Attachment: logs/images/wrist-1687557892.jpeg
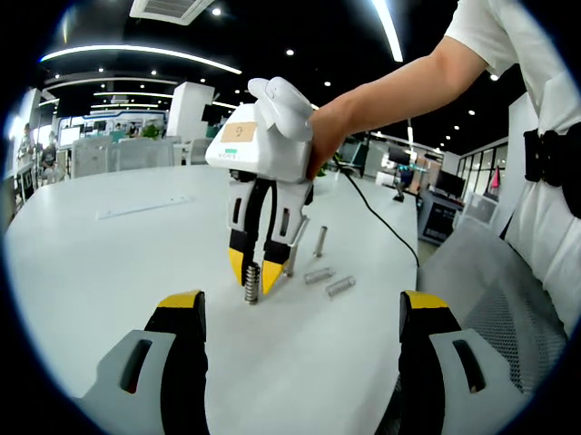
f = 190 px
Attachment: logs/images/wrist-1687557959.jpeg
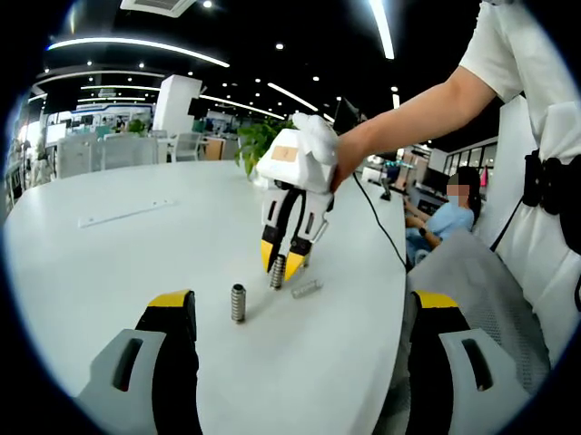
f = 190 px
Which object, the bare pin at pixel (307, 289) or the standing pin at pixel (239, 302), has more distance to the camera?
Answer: The bare pin.
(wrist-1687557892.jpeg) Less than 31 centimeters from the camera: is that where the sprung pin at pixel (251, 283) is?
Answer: Yes.
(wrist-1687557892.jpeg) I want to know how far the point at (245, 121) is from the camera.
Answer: 11.0 centimeters.
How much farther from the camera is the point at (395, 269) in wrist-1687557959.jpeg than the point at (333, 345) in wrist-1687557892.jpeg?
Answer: 21.2 centimeters.
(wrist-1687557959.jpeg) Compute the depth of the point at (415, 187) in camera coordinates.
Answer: 280.8 centimeters.
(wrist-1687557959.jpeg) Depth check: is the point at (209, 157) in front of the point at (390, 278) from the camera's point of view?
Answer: No.
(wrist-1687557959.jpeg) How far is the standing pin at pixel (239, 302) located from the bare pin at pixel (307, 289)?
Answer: 12.2 centimeters.
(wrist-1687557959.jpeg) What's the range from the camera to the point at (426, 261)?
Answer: 33.4 centimeters.
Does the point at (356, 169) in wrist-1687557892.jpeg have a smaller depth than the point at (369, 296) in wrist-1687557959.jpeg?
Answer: No.
